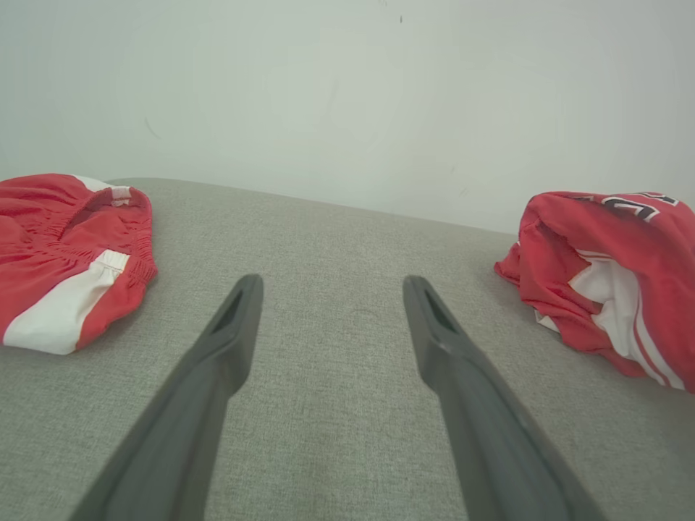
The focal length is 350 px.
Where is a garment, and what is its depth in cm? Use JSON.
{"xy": [617, 268], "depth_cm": 26.6}
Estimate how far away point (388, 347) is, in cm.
26.0
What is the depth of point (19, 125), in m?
0.64
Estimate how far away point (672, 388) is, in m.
0.27
